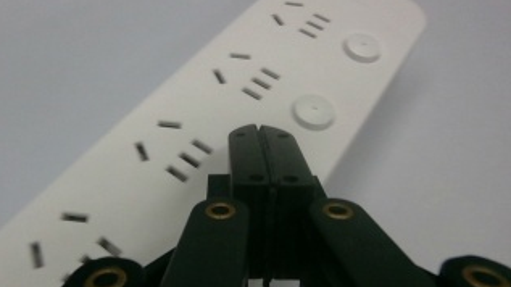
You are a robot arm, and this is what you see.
<question>After rotating the frame by 180°, which direction from the strip, right or left, would you look to find the round button at [313, 108]?</question>
<answer>left</answer>
<question>If the hand sits mid-frame, which side of it, left or right, has less room to spare because of the strip?</question>
<answer>left</answer>
